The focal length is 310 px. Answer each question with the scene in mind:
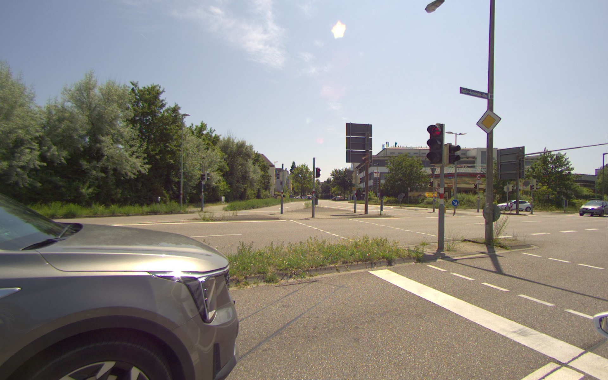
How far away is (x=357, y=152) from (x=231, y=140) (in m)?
25.2

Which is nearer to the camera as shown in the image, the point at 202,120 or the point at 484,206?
the point at 202,120

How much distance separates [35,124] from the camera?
779 inches

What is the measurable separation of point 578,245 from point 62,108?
2742 cm

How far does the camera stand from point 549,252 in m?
8.58

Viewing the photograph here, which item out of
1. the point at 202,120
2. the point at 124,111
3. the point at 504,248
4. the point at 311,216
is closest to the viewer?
the point at 504,248

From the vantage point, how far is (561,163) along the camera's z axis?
168ft

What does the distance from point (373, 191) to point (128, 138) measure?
54.1 meters

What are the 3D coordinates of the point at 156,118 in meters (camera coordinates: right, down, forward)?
(-11.98, -5.65, 24.93)

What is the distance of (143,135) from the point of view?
2463 centimetres

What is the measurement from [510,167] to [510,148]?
6.56ft

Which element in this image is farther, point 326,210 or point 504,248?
point 326,210

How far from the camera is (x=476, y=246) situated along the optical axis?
9091mm

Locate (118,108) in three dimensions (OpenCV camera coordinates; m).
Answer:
(-15.02, -6.46, 24.96)

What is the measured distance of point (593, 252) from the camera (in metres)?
8.88

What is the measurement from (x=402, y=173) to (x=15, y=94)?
2104 inches

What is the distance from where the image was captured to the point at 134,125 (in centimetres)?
2150

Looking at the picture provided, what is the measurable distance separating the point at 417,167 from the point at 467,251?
54036mm

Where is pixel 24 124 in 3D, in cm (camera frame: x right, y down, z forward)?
(-1552, -360, 1720)

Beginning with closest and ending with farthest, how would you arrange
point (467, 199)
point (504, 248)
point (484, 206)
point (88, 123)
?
point (504, 248) < point (88, 123) < point (484, 206) < point (467, 199)

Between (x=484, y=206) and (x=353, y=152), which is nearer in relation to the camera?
(x=353, y=152)

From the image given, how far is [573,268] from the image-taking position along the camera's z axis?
6726 mm

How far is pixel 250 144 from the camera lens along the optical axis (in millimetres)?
44357
